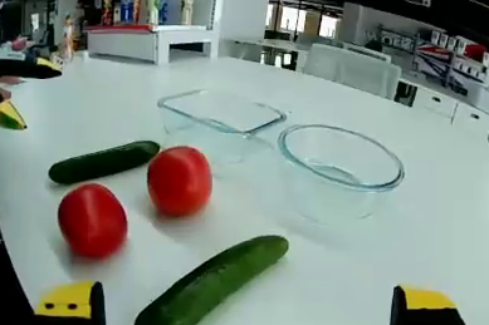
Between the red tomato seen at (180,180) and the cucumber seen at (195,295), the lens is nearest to the cucumber.
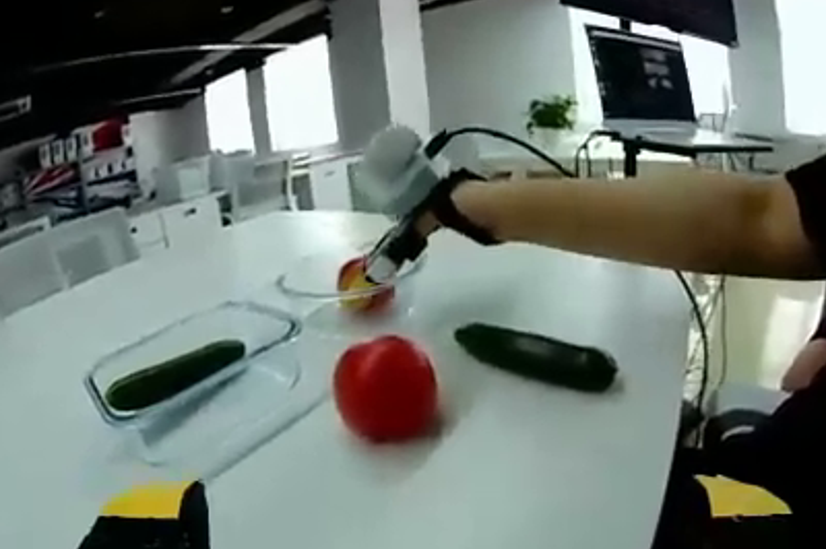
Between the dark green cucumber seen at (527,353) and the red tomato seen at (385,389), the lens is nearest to the red tomato.
